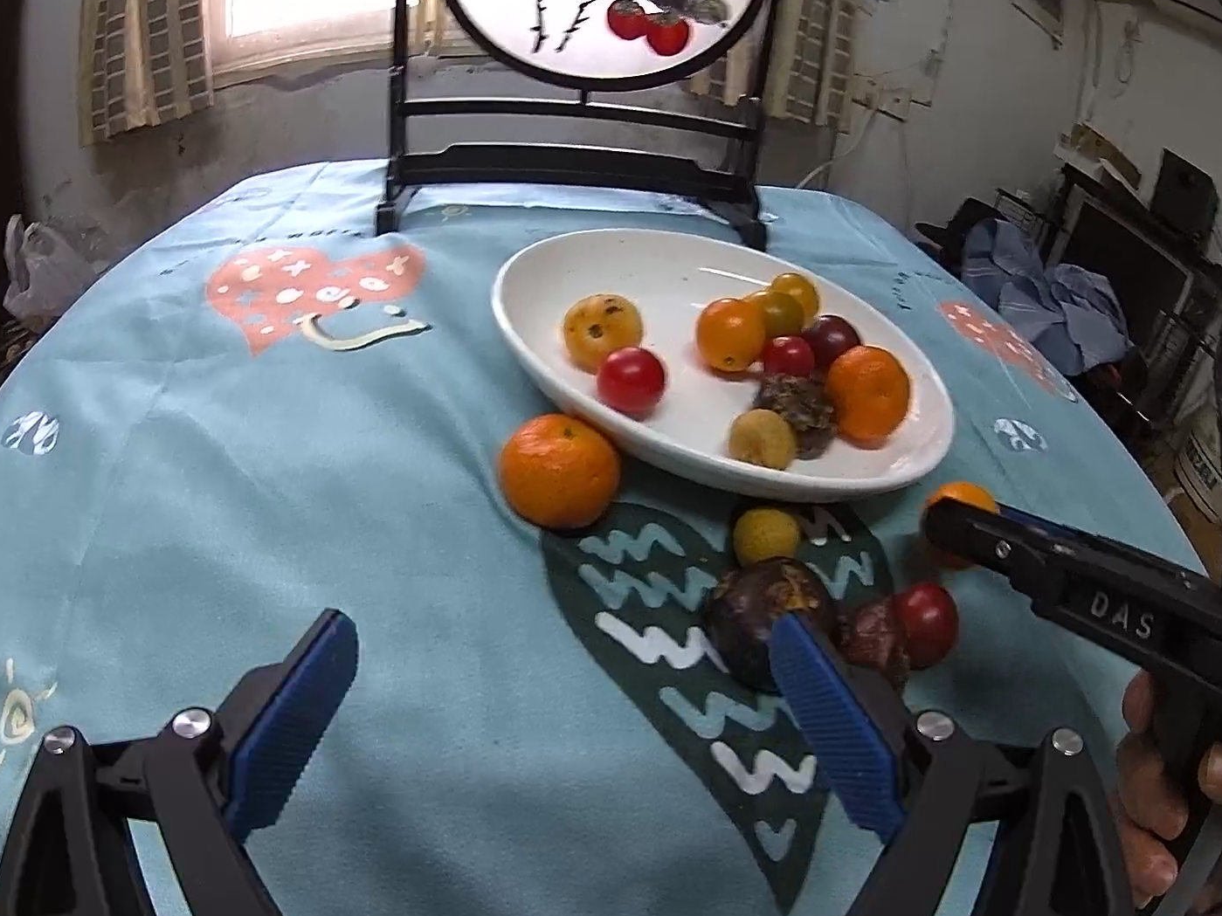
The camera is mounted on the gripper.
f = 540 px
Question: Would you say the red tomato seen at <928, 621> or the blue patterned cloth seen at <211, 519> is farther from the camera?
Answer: It would be the blue patterned cloth.

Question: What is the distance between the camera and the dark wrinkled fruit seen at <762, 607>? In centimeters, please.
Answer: Around 15.3 cm.

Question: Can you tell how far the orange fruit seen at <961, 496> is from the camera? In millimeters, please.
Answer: It's about 163 mm away.

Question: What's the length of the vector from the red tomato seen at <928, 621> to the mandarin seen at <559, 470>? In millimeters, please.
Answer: About 144 mm, straight-line.

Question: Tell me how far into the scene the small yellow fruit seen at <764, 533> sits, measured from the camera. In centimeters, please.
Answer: Its depth is about 18.0 cm.

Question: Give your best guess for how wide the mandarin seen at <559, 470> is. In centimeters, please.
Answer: My estimate is 4.3 cm.

